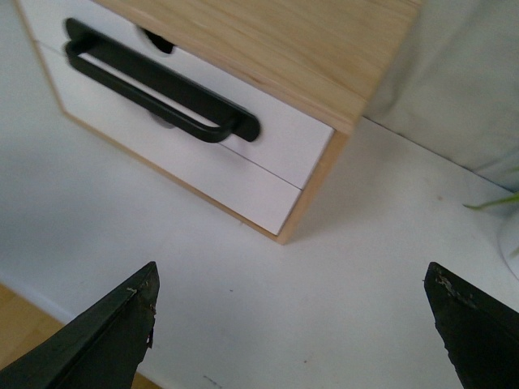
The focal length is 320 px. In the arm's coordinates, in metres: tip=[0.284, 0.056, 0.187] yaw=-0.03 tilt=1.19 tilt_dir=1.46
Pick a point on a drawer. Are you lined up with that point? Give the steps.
Drawer: at (284, 142)
Where the gripper would land if lowered vertically: (214, 386)
Gap right in the image ≈ 0.028 m
Gap up in the image ≈ 0.155 m
Image right, in the arm's axes = (cos(yaw), sin(yaw)) = (cos(-0.03), sin(-0.03)) = (1.000, -0.030)
Image up, in the arm's axes = (-sin(yaw), cos(yaw)) = (0.030, 1.000)
Move = gap right × image right + gap up × image up = 0.028 × (1.000, -0.030) + 0.155 × (0.030, 1.000) = (0.033, 0.154) m
New position = tip + move = (0.284, 0.056) + (0.033, 0.154) = (0.317, 0.210) m
Length of the move = √(0.033² + 0.154²) = 0.157 m
Lined up (within 0.02 m)? 0.157 ≥ 0.02, so no
